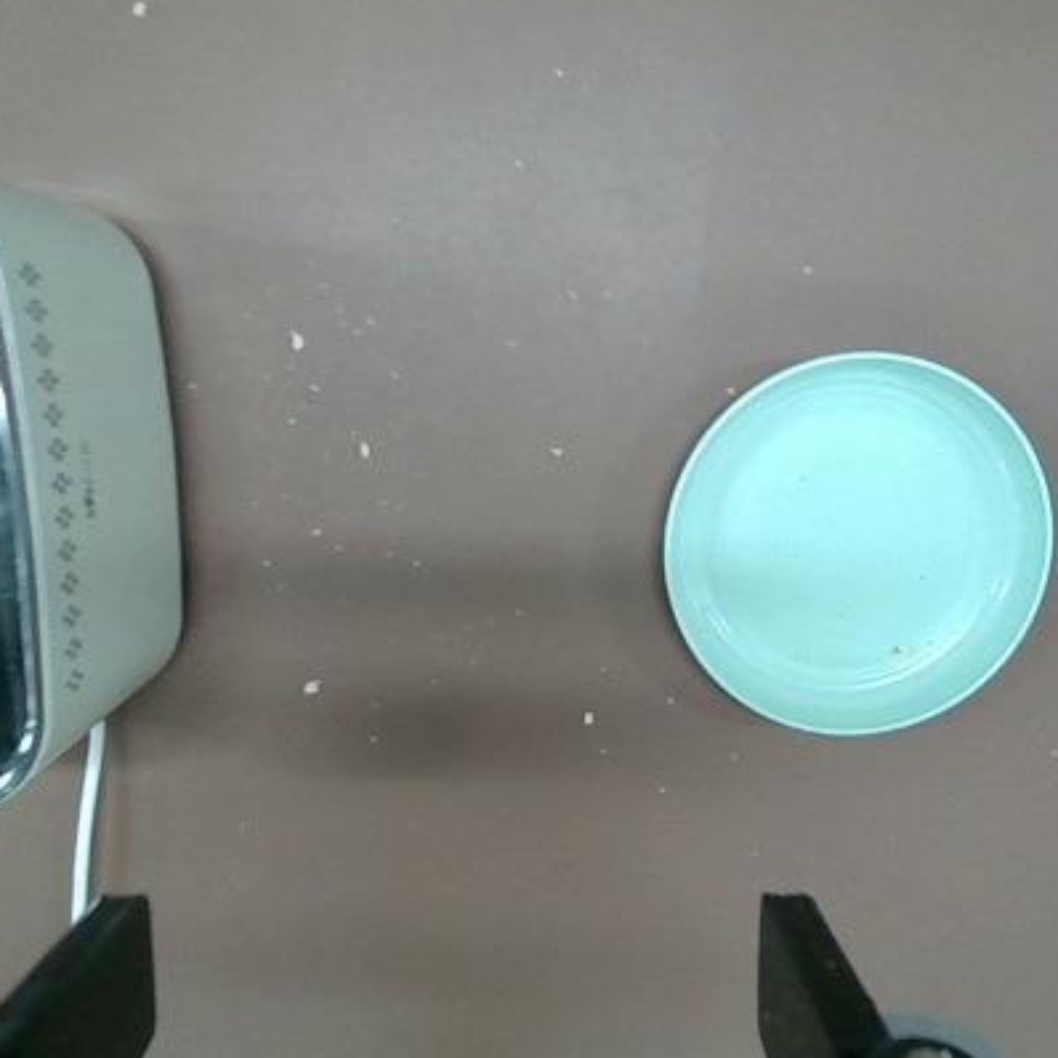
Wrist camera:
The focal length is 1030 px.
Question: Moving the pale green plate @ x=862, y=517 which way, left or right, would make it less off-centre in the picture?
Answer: Left.

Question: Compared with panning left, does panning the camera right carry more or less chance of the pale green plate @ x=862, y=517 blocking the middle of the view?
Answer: More.

